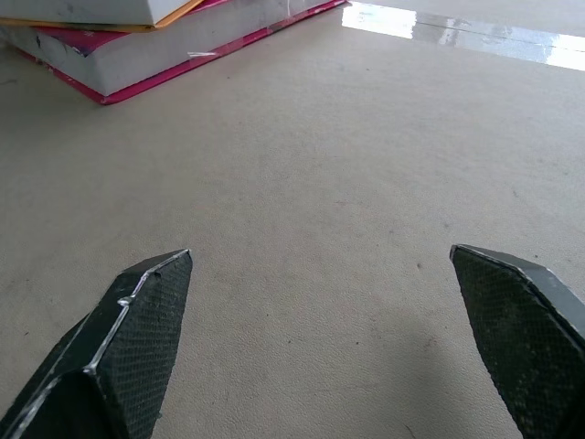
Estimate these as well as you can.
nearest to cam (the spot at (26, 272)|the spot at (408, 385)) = The spot at (408, 385)
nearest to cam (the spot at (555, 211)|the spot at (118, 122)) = The spot at (555, 211)
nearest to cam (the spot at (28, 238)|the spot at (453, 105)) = The spot at (28, 238)
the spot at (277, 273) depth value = 4.8 inches
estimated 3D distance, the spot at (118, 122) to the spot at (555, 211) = 8.8 inches
